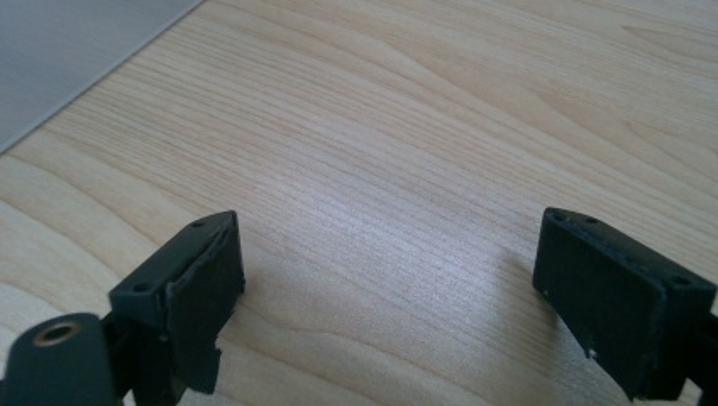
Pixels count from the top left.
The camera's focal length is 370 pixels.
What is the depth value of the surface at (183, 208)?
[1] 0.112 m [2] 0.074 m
1

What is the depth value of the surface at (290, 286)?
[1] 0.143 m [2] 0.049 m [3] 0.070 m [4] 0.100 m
4

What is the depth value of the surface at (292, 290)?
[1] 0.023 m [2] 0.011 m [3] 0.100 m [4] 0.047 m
3

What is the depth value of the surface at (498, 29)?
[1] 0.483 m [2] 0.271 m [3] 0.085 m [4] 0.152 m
4

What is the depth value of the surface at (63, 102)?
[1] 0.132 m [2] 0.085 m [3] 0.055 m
1

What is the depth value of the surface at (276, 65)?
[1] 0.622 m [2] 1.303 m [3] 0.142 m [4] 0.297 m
3

